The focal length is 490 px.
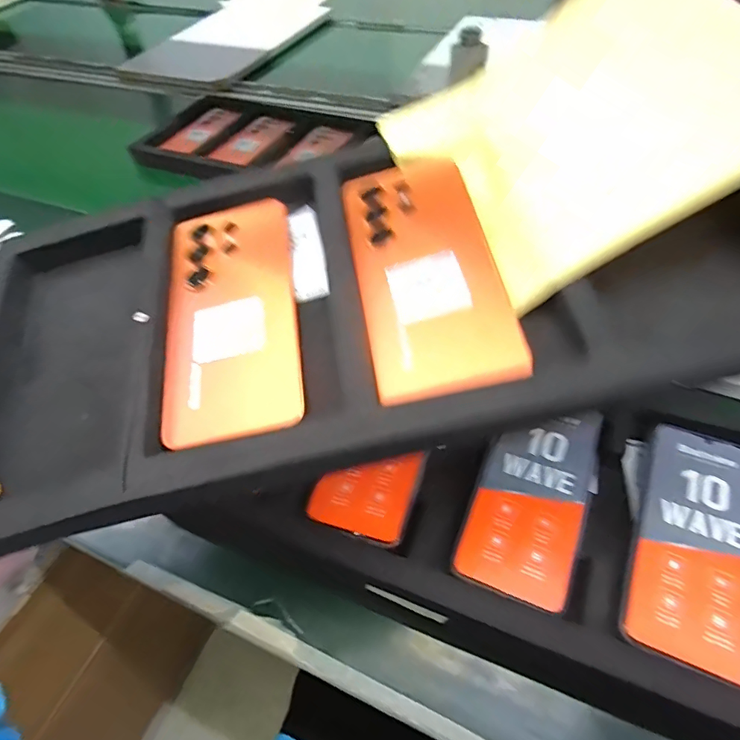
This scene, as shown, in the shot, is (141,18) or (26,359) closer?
(26,359)

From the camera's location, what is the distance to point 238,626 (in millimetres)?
384

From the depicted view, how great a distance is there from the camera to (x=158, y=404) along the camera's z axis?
264 millimetres

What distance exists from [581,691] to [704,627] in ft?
0.287

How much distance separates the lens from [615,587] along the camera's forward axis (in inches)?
12.91

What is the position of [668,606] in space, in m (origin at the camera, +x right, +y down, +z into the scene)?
(0.193, 0.153, 0.319)

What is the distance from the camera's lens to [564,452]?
38.9 centimetres

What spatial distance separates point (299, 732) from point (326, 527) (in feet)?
1.073

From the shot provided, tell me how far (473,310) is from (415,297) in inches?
1.31

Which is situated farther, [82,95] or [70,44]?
[70,44]

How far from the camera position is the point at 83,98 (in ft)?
4.040

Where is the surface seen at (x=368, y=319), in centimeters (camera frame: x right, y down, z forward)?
(-0.1, -2.8, 27.0)

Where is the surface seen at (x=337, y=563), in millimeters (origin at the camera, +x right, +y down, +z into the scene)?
(-25, 147, 373)

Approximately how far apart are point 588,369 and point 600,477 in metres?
0.200

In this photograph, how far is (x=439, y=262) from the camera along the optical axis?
27.9 cm

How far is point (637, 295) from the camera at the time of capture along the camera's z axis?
0.887ft

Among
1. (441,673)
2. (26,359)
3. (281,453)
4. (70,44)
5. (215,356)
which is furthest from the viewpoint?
(70,44)

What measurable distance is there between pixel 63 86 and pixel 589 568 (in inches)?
59.71

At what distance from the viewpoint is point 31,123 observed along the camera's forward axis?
126.5 centimetres

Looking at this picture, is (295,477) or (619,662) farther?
(619,662)

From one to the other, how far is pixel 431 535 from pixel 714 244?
0.841 ft

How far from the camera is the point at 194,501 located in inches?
14.87

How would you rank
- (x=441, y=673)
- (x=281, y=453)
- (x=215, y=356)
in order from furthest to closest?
(x=441, y=673) > (x=215, y=356) > (x=281, y=453)
